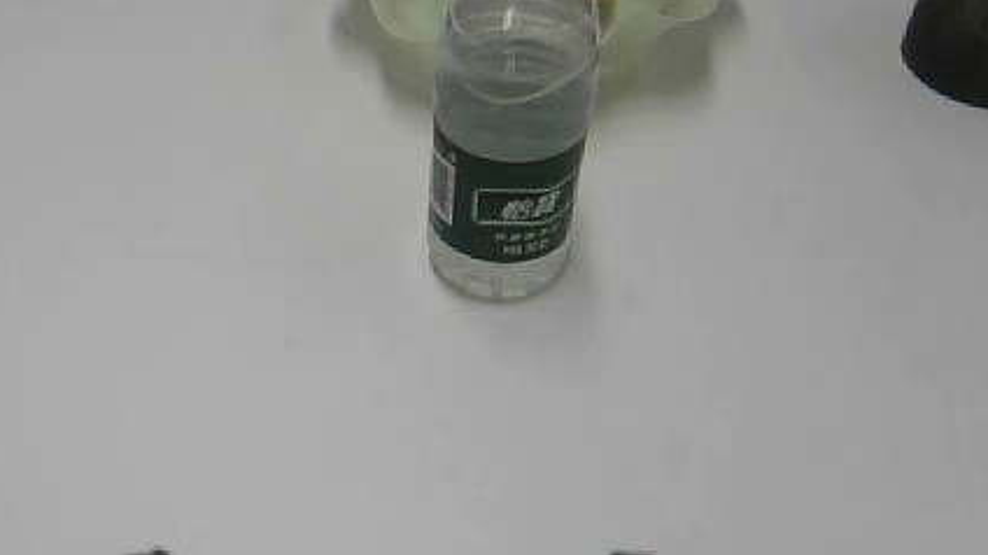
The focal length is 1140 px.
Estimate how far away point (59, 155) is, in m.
0.54
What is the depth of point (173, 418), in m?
0.43
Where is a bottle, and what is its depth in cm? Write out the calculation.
Position in the image: (516, 57)
Opposite edges: (439, 69), (597, 77)
Span in pixels = sqrt((597 - 439)^2 + (77 - 69)^2) = 158 px
Physical span ≈ 5.5 cm
Distance = focal length * physical span / span in pixels = 1140 * 5.5 / 158 = 39.7 cm
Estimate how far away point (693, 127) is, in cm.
53.7
